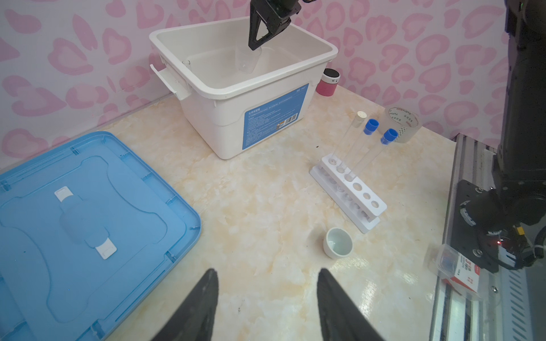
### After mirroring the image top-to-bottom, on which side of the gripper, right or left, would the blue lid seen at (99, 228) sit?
left

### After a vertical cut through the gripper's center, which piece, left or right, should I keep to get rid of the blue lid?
right

